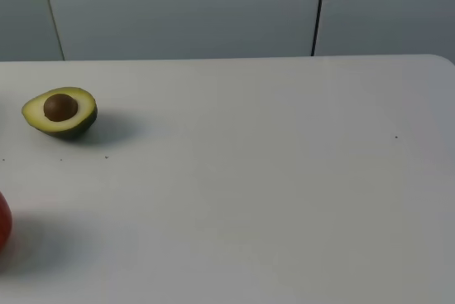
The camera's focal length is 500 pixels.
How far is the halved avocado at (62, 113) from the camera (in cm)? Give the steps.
Physical size ≈ 7.1 cm
Edge pixels: (35, 127), (93, 98)
Size in pixels = √((93 − 35)² + (127 − 98)²) = 65 px
Depth = focal length × physical size ÷ size in pixels = 500 × 7.1 ÷ 65 = 54.6 cm
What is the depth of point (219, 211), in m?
0.495
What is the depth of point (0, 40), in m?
0.905
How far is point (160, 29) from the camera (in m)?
0.868
